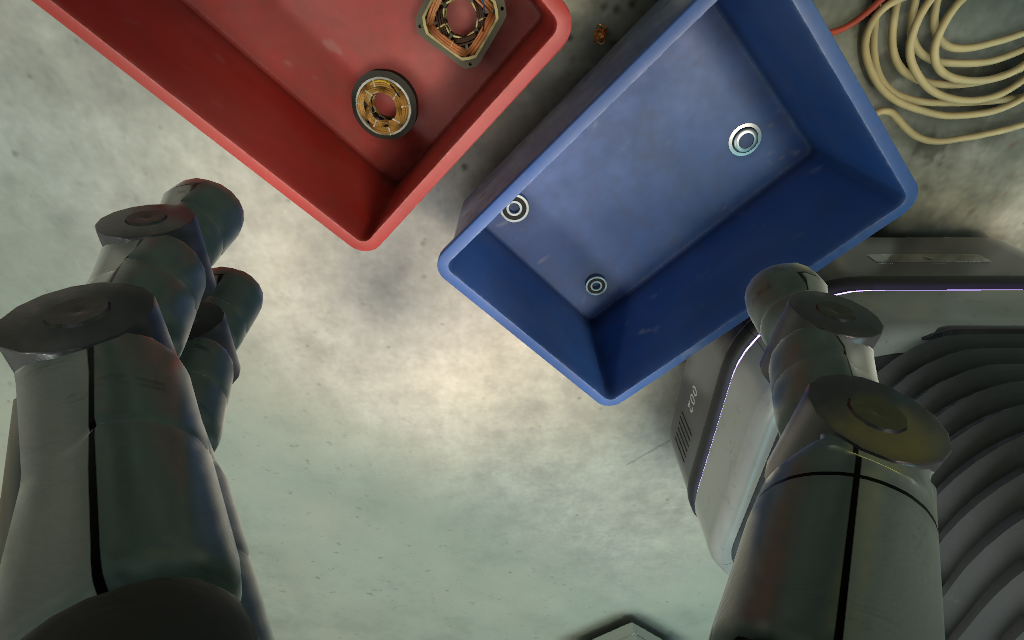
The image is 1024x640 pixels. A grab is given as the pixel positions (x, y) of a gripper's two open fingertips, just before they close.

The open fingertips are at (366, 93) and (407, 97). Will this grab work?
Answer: No

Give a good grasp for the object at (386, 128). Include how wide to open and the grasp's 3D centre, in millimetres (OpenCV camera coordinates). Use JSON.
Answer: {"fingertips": [[358, 72], [420, 123]], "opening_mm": 87, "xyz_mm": [-146, -264, 595]}

